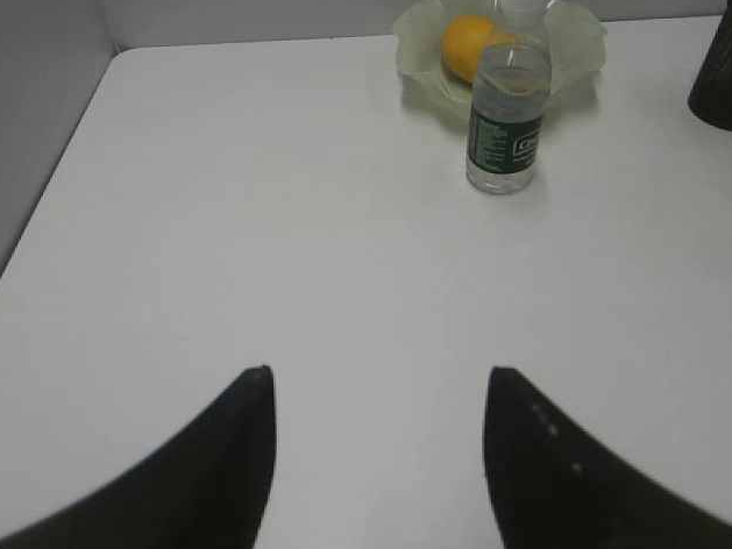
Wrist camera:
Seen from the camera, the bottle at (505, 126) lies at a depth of 17.5 inches.
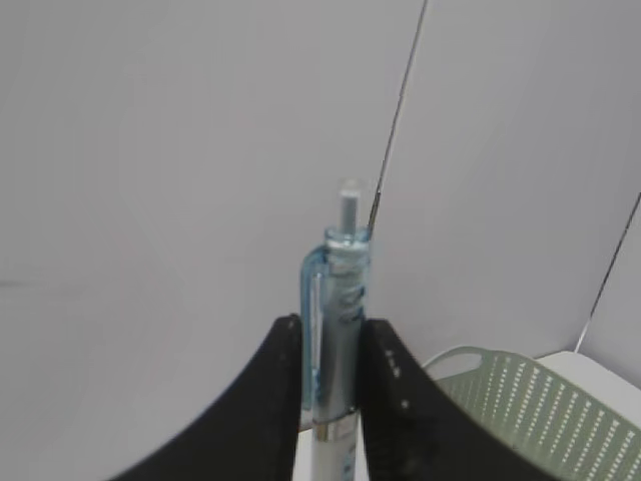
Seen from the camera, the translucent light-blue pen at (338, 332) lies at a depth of 4.2 inches.
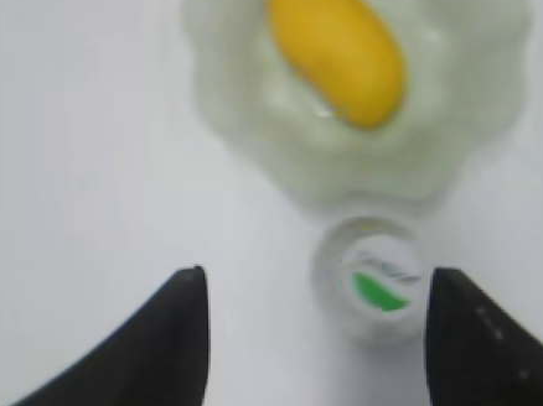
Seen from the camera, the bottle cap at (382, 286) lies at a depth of 15.4 inches.
